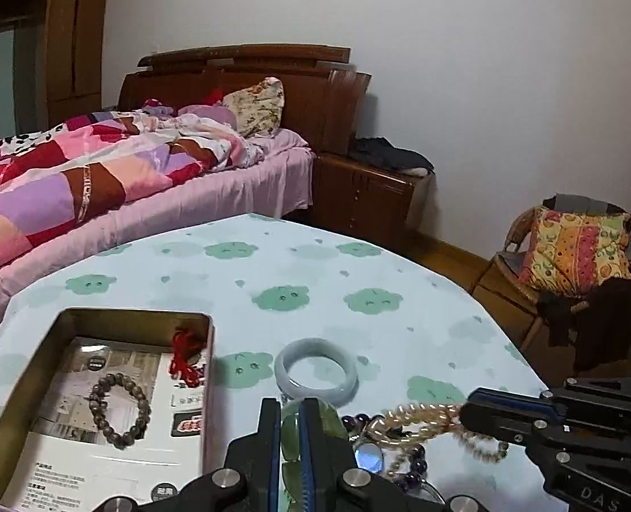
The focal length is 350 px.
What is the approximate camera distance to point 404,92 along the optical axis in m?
1.742

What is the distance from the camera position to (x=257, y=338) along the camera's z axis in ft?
1.082

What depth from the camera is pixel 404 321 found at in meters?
0.380

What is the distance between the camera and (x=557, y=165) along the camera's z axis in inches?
58.21

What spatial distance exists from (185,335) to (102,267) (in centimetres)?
19.7

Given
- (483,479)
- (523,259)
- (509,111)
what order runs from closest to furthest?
1. (483,479)
2. (523,259)
3. (509,111)

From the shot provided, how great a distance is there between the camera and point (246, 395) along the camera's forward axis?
267mm

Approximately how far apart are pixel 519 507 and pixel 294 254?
39.4cm

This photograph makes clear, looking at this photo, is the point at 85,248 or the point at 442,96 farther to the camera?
the point at 442,96

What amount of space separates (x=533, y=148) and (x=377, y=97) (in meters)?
0.887

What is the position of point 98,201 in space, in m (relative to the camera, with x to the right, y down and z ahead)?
(-0.610, -0.183, 0.863)

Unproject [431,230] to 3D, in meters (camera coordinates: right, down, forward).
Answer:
(0.672, -0.166, 1.969)

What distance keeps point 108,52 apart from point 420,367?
147.85 inches

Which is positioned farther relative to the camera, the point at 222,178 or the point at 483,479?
the point at 222,178

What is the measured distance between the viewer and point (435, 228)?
1.958 m

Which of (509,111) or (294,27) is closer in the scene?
(509,111)

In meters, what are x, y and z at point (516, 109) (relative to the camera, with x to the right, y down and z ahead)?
(1.037, -0.800, 1.488)

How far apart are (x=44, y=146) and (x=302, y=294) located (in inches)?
46.10

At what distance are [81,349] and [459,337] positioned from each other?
0.395m

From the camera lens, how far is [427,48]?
1.581m

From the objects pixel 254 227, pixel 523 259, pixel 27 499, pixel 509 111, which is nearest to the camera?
pixel 27 499

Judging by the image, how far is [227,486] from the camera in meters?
0.065

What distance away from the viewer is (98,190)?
868 millimetres
